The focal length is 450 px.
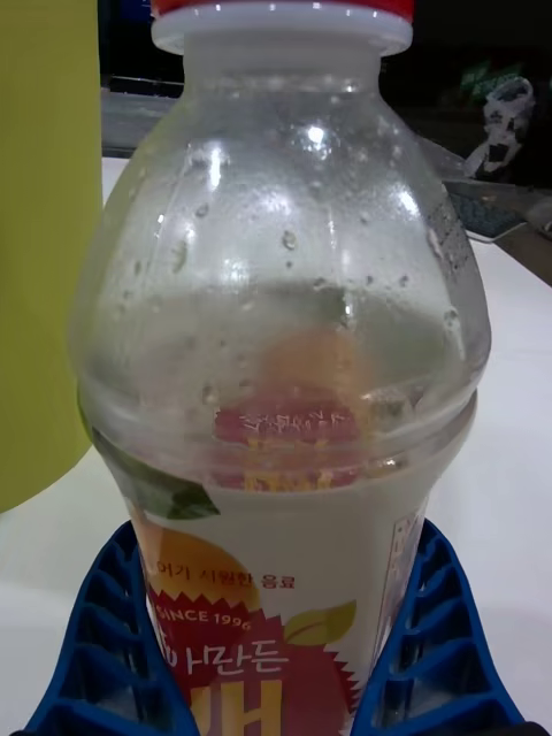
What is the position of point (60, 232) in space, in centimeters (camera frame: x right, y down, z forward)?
(-8.0, -5.3, 17.1)

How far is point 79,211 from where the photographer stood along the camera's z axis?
179 millimetres

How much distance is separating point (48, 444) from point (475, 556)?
20.5 centimetres

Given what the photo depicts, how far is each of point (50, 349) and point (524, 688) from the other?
0.227m

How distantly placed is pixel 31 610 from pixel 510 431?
269 millimetres

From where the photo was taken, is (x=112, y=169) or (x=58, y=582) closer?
(x=58, y=582)

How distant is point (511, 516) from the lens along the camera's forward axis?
22.8 cm

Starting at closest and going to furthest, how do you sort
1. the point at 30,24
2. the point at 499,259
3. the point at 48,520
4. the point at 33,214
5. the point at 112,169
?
the point at 30,24 < the point at 33,214 < the point at 48,520 < the point at 499,259 < the point at 112,169

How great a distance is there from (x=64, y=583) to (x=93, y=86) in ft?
0.654

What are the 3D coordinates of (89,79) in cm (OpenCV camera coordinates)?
(-6.8, -10.9, 16.7)

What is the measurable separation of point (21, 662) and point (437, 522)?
7.26 inches

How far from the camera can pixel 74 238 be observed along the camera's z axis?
0.589ft

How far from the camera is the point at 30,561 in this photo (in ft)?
0.626

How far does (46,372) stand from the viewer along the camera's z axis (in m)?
0.190

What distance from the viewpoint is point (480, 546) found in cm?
21.3

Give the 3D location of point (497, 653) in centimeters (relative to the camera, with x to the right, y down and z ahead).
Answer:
(8.9, 11.1, 17.5)

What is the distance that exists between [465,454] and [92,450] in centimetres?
20.9

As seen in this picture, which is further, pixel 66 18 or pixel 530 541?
pixel 530 541

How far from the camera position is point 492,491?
0.788 ft

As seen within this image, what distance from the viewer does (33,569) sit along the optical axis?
0.617 ft

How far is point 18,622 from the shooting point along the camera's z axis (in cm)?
17.1

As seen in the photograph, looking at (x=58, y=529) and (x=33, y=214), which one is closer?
(x=33, y=214)

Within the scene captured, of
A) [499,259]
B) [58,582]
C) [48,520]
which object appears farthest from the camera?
[499,259]
